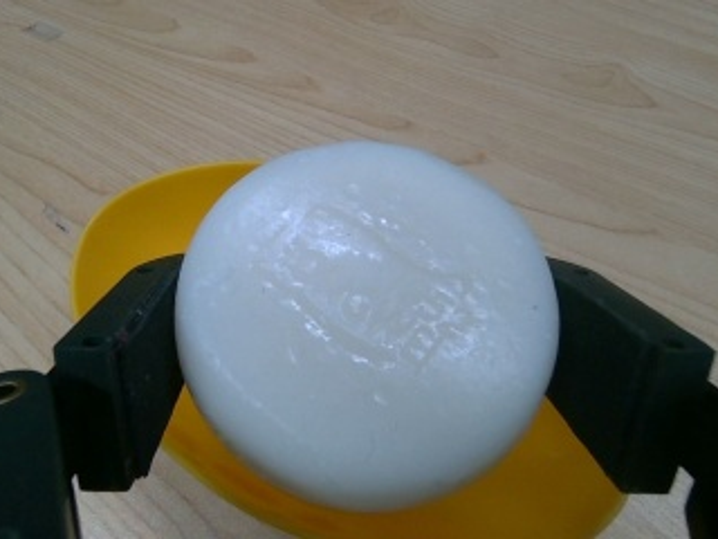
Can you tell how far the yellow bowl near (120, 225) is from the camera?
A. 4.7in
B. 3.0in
A.
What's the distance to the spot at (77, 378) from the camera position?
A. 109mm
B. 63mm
B.
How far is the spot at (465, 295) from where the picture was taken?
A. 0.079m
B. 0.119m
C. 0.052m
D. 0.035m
A.
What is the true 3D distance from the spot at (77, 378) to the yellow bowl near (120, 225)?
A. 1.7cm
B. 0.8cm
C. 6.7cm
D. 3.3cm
C.
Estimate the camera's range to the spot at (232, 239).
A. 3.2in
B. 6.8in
A.
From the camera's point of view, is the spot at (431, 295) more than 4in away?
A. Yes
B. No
B.
